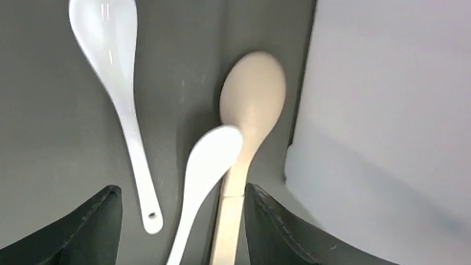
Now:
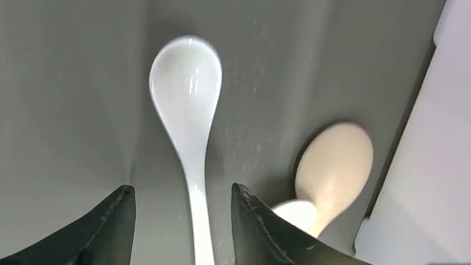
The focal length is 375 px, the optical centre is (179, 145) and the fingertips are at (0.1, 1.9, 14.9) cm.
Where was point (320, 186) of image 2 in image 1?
[243, 115]
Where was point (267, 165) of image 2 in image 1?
[193, 98]
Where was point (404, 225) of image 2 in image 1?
[326, 148]
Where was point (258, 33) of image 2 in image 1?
out of view
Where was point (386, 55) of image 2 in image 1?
out of view
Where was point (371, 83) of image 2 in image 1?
[274, 14]
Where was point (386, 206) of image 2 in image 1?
[305, 130]
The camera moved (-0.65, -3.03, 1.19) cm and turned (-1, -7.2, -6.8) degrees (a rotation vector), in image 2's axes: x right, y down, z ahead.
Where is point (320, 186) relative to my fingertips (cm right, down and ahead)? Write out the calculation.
In image 1: (243, 115)
Lens distortion: small
With the camera's turn undone = (243, 115) rotated by (1, 7.2, 6.8) degrees = (296, 118)
Shift in y = 118 - 186 = -68 px
Pixels from centre = 118 - 145 = -27 px
Depth = (focal length * move down - pixels from centre * move ahead) / shift = (375 * (-3.03) - (-27) * 1.19) / (-68) = (-1136.25 - (-32.13)) / (-68) = -1104.12 / (-68) = 16.2 cm
Right of the camera = (x - centre x) * depth / focal length = (320 - 179) * 16.2 / 375 = 6.1 cm
Down from the camera = (y - centre y) * depth / focal length = (186 - 145) * 16.2 / 375 = 1.8 cm
Offset = (right, down, depth) - fingertips = (6.1, 1.8, 16.2) - (0.1, 1.9, 14.9) = (6.0, -0.1, 1.3) cm
Between the fingers? no
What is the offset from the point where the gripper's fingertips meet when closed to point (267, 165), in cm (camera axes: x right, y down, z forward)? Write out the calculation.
In image 1: (193, 98)
Lens distortion: small
With the camera's turn undone = (193, 98) rotated by (1, 7.2, 6.8) degrees = (247, 96)
Shift in y = 96 - 165 = -69 px
Pixels from centre = 96 - 145 = -49 px
Depth = (focal length * move down - pixels from centre * move ahead) / shift = (375 * (-3.03) - (-49) * 1.19) / (-69) = (-1136.25 - (-58.31)) / (-69) = -1077.94 / (-69) = 15.6 cm
Right of the camera = (x - centre x) * depth / focal length = (267 - 179) * 15.6 / 375 = 3.7 cm
Down from the camera = (y - centre y) * depth / focal length = (165 - 145) * 15.6 / 375 = 0.8 cm
Offset = (right, down, depth) - fingertips = (3.7, 0.8, 15.6) - (0.1, 1.9, 14.9) = (3.6, -1.1, 0.7) cm
Between the fingers? maybe
